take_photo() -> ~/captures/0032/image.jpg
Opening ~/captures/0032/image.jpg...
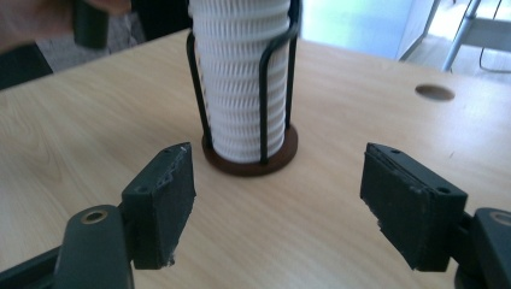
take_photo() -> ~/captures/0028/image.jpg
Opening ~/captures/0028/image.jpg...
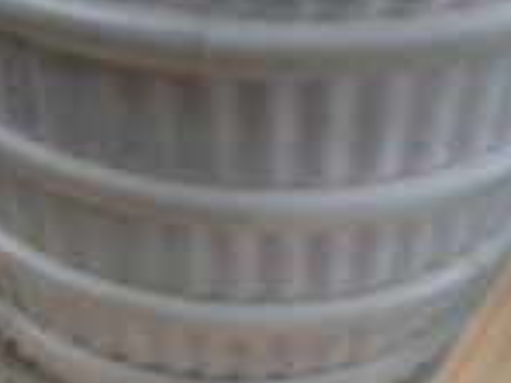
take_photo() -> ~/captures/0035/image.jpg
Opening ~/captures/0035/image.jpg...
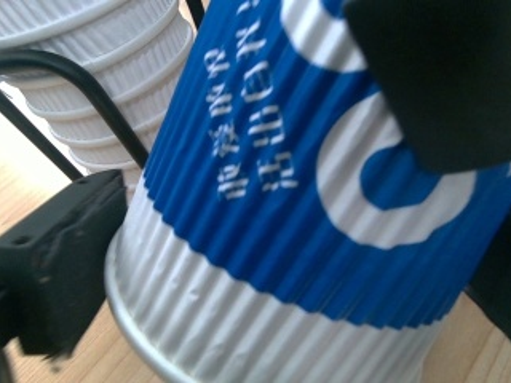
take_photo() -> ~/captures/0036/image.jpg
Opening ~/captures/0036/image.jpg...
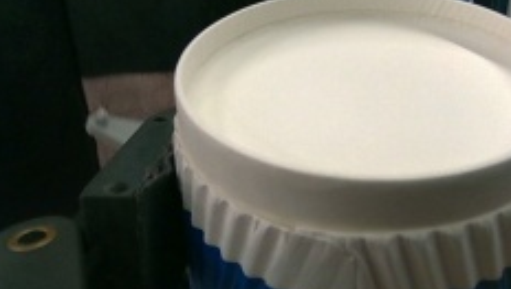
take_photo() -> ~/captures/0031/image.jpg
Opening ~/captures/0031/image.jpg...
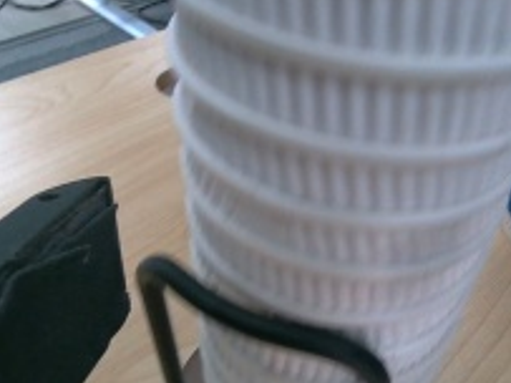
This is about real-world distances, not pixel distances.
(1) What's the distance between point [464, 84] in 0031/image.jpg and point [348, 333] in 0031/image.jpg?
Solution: 6.0 centimeters.
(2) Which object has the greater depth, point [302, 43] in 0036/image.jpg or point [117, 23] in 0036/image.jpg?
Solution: Point [117, 23] in 0036/image.jpg.
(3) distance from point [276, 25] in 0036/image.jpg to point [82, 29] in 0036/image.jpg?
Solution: 125.5 centimeters.
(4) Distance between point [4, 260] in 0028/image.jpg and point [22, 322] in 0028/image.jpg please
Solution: 1.0 centimeters.
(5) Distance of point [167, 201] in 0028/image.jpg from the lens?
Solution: 4.8 centimeters.
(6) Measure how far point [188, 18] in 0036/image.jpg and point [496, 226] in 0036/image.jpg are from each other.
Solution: 134.4 centimeters.
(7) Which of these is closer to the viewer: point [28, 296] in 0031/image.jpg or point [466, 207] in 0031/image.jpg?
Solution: Point [28, 296] in 0031/image.jpg.
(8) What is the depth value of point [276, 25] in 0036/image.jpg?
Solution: 9.6 centimeters.
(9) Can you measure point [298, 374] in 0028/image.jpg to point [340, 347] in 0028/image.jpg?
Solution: 0.5 centimeters.
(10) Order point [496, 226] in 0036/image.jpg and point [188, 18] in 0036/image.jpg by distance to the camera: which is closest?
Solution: Point [496, 226] in 0036/image.jpg.
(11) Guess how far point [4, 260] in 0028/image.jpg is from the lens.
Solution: 5.9 centimeters.
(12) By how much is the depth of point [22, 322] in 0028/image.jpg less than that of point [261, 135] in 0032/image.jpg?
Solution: 16.7 centimeters.
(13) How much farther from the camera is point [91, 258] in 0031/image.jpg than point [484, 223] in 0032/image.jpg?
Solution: 2.5 centimeters.
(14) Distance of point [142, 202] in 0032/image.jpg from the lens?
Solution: 6.8 centimeters.
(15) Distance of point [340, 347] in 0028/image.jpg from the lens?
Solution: 6.5 centimeters.
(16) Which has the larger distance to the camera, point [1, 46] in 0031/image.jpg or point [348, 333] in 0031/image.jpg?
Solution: Point [1, 46] in 0031/image.jpg.
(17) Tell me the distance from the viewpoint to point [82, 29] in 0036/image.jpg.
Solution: 124.3 centimeters.
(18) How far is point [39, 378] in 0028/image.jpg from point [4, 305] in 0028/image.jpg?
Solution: 1.1 centimeters.
